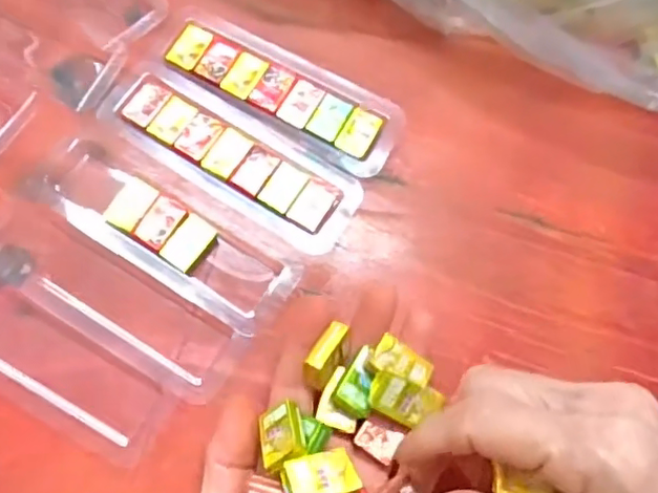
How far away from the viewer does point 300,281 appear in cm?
29.4

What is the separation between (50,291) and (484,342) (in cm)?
20.8

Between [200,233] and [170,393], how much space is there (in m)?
0.077

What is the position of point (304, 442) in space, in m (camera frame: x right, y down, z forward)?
(-0.009, 0.074, 0.239)

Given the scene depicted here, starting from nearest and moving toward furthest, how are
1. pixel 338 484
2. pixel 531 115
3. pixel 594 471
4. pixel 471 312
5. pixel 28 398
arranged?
pixel 594 471 < pixel 338 484 < pixel 28 398 < pixel 471 312 < pixel 531 115

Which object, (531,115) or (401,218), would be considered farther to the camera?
(531,115)

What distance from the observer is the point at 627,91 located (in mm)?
354

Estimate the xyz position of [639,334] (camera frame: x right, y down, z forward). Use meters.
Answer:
(0.153, 0.043, 0.326)

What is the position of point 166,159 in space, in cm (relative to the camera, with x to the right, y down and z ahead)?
(-8.2, -4.3, 30.8)

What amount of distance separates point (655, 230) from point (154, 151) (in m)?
0.263

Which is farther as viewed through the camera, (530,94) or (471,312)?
(530,94)

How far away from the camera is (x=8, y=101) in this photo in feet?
1.042

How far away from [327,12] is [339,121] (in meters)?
0.085

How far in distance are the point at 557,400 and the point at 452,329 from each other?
9.9cm

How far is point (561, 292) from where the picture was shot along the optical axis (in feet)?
1.073

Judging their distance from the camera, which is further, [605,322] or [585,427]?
[605,322]

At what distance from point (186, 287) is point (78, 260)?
55 mm

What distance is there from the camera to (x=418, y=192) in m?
0.327

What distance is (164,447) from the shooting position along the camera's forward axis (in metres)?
0.272

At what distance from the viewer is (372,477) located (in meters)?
0.249

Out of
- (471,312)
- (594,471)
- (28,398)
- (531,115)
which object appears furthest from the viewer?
(531,115)

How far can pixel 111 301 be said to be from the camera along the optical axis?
0.289 m

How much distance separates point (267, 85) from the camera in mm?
329
